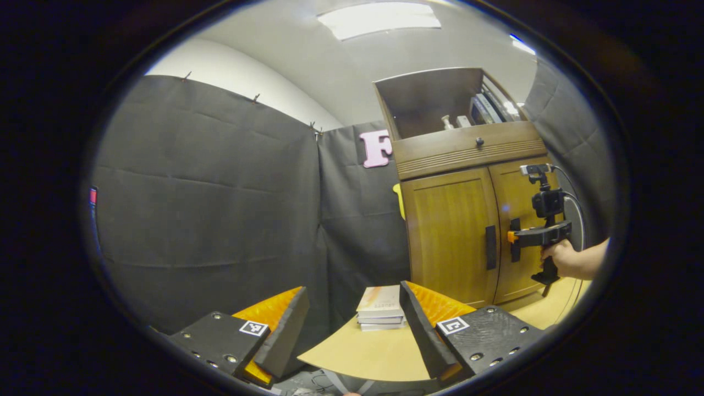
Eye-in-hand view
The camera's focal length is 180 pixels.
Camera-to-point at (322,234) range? 36.5 in.
